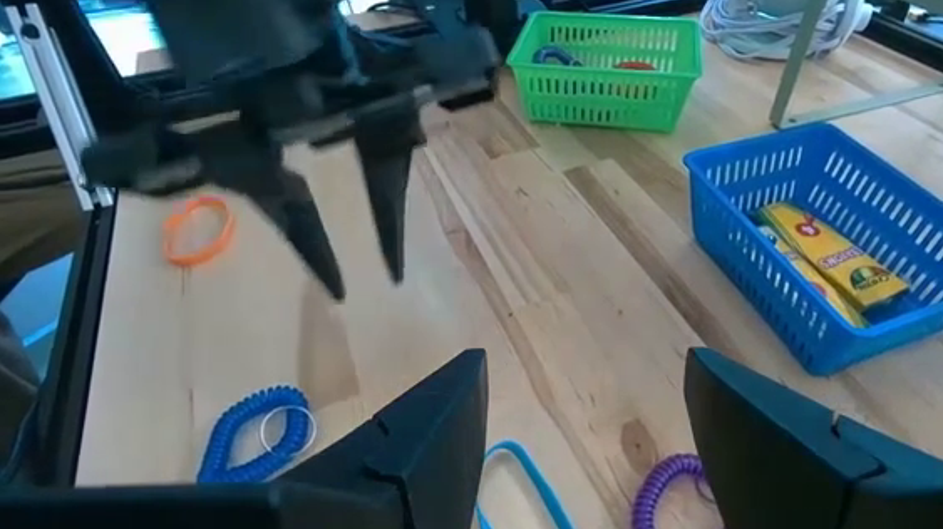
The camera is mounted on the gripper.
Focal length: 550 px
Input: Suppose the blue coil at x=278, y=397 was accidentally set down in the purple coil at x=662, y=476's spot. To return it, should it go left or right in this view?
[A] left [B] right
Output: [A] left
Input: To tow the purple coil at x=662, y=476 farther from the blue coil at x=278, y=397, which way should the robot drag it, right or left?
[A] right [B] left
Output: [A] right
